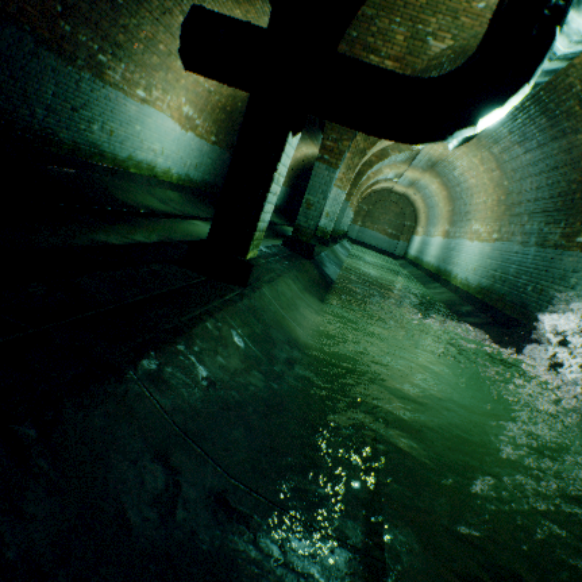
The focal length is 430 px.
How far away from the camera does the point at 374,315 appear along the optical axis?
306 inches

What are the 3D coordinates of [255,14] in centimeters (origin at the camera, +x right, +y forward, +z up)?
(-72, 901, 576)

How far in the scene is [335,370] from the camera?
369 centimetres

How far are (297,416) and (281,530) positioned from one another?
93 centimetres

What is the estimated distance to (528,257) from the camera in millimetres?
9482

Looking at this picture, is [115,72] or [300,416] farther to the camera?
[115,72]

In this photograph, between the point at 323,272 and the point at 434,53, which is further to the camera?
the point at 323,272

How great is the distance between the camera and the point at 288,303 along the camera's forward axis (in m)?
4.65

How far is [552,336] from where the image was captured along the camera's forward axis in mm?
7282

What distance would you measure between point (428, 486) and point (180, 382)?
1708 millimetres

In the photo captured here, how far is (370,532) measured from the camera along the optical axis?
1.87m

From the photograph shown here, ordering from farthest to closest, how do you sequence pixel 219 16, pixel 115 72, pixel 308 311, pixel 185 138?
1. pixel 185 138
2. pixel 115 72
3. pixel 308 311
4. pixel 219 16

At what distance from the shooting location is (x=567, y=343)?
22.2ft

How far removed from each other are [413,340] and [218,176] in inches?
482

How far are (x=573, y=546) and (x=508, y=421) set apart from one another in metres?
2.01

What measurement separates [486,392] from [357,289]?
166 inches

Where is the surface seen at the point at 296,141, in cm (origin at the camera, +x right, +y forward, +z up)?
(6, 411, 143)

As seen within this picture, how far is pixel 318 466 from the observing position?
86.2 inches

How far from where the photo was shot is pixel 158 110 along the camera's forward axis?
11.0 meters

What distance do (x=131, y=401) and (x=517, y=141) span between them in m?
10.9

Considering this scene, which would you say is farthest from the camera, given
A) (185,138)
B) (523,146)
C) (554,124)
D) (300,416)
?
(185,138)

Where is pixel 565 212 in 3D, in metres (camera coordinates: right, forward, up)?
(5.40, 8.38, 1.54)

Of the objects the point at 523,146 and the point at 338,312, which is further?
the point at 523,146
